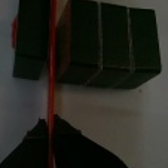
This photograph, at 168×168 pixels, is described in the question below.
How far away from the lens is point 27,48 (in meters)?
0.130

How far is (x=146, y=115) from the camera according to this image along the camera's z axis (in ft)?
0.609

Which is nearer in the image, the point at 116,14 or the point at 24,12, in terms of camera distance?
the point at 24,12

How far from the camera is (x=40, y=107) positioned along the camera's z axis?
0.158 meters

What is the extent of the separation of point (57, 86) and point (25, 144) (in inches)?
2.63

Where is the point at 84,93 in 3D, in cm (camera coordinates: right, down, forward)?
(0.0, 0.5, 17.1)

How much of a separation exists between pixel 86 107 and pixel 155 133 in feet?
0.184

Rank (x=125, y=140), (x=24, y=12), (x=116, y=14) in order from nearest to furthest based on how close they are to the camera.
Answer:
(x=24, y=12) → (x=116, y=14) → (x=125, y=140)

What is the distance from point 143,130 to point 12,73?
0.103 m

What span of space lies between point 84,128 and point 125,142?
3.3cm

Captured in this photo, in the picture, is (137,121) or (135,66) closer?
(135,66)

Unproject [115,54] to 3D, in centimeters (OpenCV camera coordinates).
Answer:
(1.9, -1.4, 14.8)

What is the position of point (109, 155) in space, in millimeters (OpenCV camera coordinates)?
(10, 22, 95)

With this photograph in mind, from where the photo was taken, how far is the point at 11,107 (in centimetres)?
15.1

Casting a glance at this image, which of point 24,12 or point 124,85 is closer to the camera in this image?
point 24,12

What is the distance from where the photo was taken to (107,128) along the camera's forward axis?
17.2 cm

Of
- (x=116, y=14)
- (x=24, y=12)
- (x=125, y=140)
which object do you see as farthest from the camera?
(x=125, y=140)

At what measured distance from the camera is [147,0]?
0.681 ft

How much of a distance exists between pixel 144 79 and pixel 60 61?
0.191 ft

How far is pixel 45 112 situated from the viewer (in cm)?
15.9

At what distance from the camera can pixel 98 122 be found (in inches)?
6.73

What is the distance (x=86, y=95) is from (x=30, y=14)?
0.206 feet

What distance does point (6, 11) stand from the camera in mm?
163
